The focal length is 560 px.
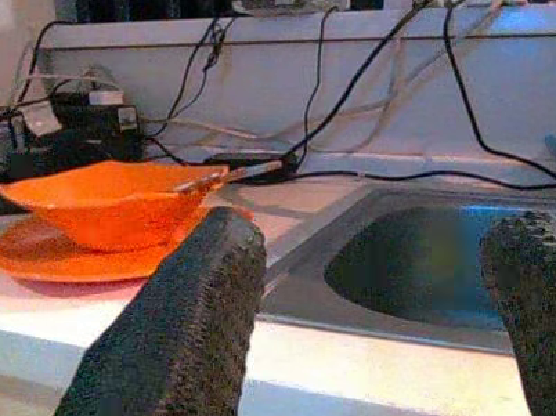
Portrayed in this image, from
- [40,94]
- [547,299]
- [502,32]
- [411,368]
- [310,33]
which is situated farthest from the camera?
[40,94]

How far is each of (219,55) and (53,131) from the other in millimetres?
281

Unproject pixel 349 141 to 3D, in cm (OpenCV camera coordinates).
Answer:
(10.6, -9.9, 81.7)

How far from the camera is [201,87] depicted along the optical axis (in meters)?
0.889

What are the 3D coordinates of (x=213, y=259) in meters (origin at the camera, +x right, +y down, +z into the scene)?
(-0.009, 0.008, 0.085)

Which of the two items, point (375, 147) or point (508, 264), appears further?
point (375, 147)

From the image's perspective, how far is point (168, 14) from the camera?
94.9cm

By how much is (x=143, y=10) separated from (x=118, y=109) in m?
0.206

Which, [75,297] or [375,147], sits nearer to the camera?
[75,297]

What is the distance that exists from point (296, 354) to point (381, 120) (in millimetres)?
521

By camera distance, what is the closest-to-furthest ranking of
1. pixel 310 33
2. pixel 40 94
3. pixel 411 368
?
1. pixel 411 368
2. pixel 310 33
3. pixel 40 94

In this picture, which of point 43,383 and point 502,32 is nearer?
point 43,383

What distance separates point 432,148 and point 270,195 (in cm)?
24.1

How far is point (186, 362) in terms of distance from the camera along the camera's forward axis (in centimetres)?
6.5

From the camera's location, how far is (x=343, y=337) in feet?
1.125

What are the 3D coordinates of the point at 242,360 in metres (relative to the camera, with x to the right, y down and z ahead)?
(-0.005, 0.023, 0.086)

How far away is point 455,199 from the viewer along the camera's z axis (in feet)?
2.228

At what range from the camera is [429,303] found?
2.223 ft

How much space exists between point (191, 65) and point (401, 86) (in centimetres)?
33.7

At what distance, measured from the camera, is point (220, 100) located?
880mm

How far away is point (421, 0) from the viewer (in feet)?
2.373

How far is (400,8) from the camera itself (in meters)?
0.772

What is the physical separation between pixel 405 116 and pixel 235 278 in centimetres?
71.7
